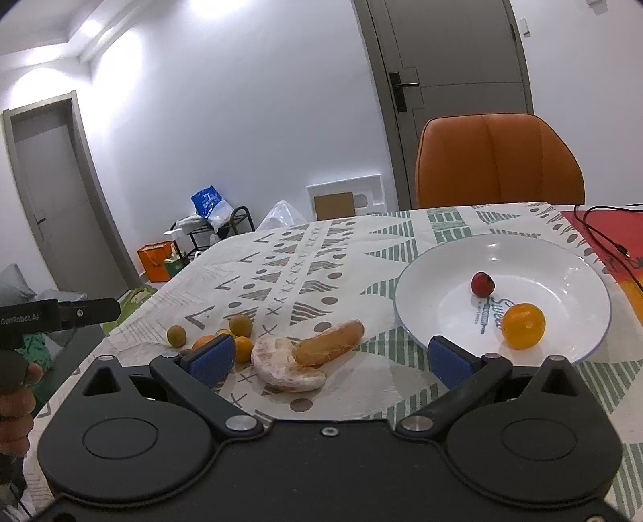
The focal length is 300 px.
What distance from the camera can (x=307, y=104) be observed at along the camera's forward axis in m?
1.587

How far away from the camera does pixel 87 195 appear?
2.009m

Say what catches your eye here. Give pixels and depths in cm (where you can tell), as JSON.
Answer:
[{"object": "orange chair", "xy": [498, 161], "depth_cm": 67.5}, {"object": "small red fruit", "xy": [482, 284], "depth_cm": 27.2}, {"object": "round orange", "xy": [523, 325], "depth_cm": 19.9}, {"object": "white plate", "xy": [426, 281], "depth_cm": 29.8}, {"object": "black cable", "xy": [621, 249]}]

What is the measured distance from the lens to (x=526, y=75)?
1.151 meters

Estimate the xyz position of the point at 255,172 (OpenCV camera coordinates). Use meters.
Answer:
(-0.490, -0.617, 1.880)

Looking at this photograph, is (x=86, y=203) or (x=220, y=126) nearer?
(x=220, y=126)

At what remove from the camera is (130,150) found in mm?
2012

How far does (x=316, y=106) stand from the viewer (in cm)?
158.2

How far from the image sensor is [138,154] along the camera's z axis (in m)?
2.020

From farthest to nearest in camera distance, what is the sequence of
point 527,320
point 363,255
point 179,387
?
point 363,255
point 527,320
point 179,387

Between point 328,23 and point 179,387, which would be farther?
point 328,23

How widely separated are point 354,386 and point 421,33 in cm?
175.1

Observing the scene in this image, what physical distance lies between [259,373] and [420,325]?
0.146m

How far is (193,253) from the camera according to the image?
2.253 metres

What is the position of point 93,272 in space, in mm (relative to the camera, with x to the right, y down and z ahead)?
(-2133, 68, 2090)

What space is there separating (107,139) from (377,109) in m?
2.371

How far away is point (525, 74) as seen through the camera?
115.1 cm

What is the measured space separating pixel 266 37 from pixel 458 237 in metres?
1.770
